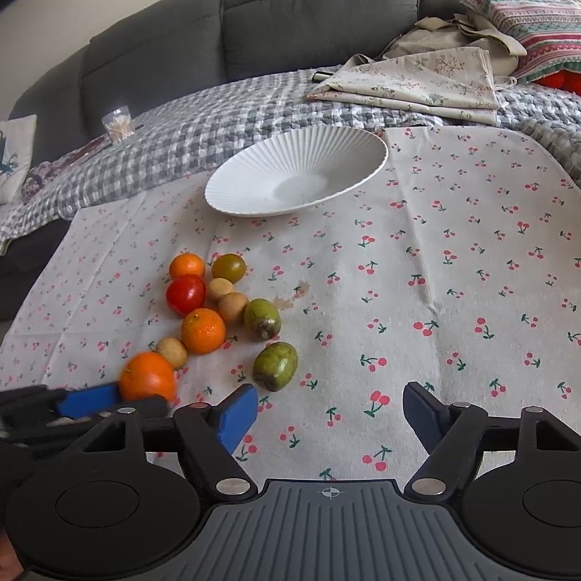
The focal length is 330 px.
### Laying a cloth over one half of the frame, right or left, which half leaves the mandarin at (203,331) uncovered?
Right

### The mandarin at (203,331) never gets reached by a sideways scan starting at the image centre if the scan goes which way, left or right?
Right

